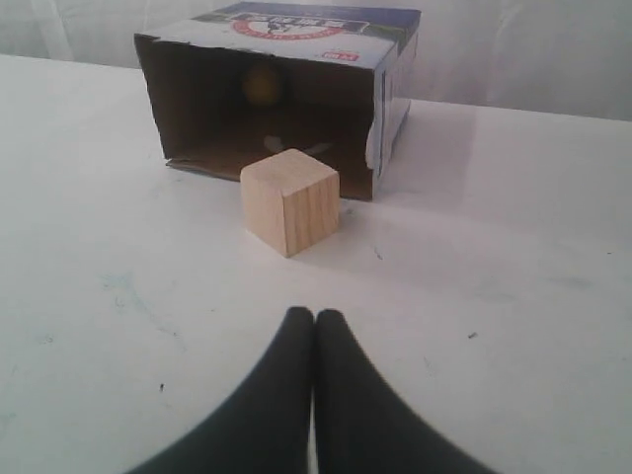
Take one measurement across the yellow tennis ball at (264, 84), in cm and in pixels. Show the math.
Real span ≈ 5.3 cm
Edge pixels: (242, 84), (281, 84)
Span in the image = 281 − 242 = 39 px
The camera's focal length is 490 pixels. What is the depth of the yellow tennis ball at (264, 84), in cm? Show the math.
Distance = focal length × real span ÷ span in the image = 490 × 5.3 ÷ 39 = 66.6 cm
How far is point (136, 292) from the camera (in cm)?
37.4
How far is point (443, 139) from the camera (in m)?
0.58
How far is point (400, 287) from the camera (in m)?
0.37
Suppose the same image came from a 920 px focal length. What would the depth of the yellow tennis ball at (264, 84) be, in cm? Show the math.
Distance = focal length × real span ÷ span in the image = 920 × 5.3 ÷ 39 = 125.0 cm
